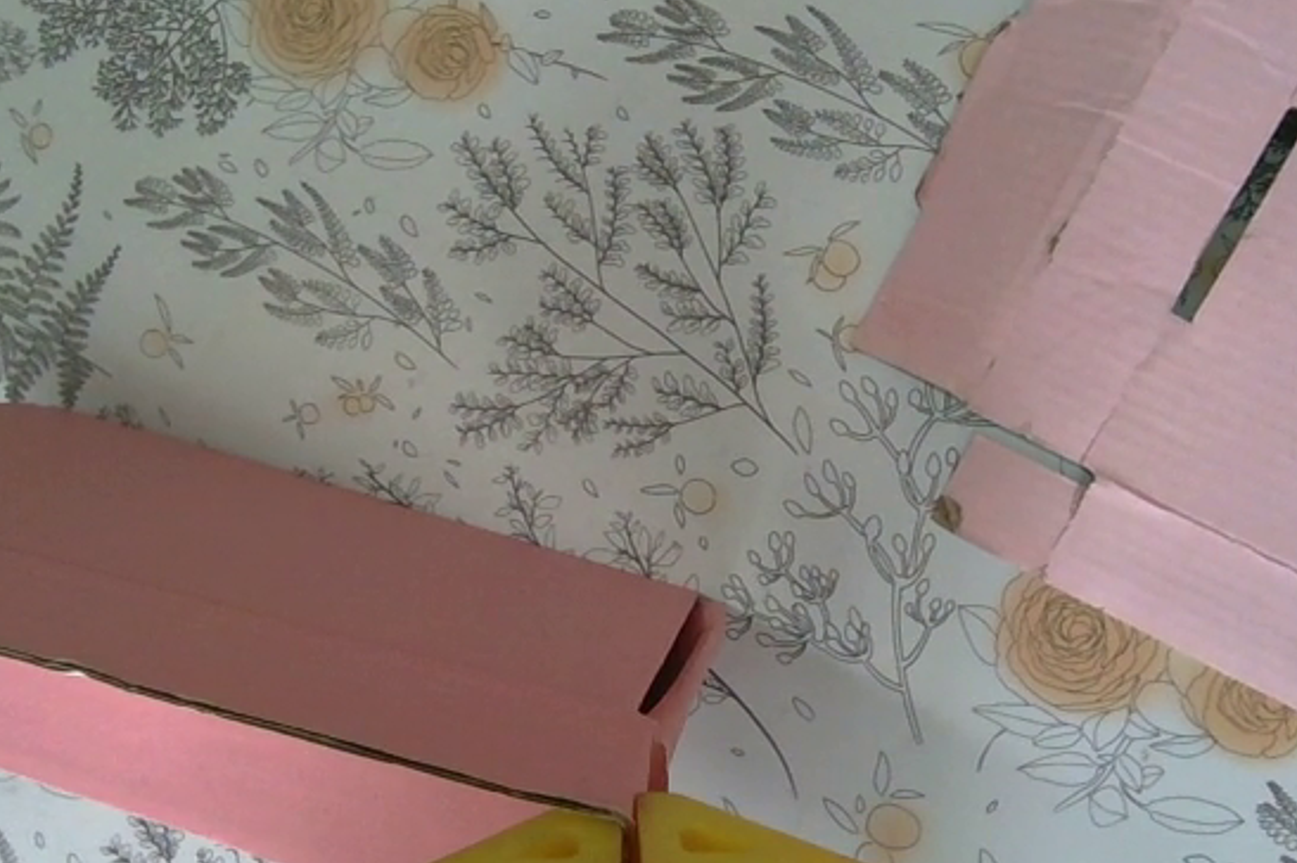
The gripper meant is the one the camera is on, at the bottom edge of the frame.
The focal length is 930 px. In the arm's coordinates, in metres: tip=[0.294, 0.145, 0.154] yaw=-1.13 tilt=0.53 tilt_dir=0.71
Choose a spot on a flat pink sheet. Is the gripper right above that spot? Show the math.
Flat pink sheet: pixel (1184, 276)
Spot straight below the gripper: (707, 666)
Gap right in the picture ~ 0.111 m
Gap up in the picture ~ 0.089 m
Picture right, in the arm's axes = (cos(yaw), sin(yaw)) = (cos(-1.13), sin(-1.13)) = (0.427, -0.904)
Picture up, in the arm's axes = (-sin(yaw), cos(yaw)) = (0.904, 0.427)
Move = gap right * picture right + gap up * picture up = 0.111 * (0.427, -0.904) + 0.089 * (0.904, 0.427) = (0.128, -0.062) m
New position = tip + move = (0.294, 0.145) + (0.128, -0.062) = (0.422, 0.083) m
Length of the move = sqrt(0.128**2 + (-0.062)**2) = 0.142 m
Lined up (within 0.02 m)? 0.142 >= 0.02, so no
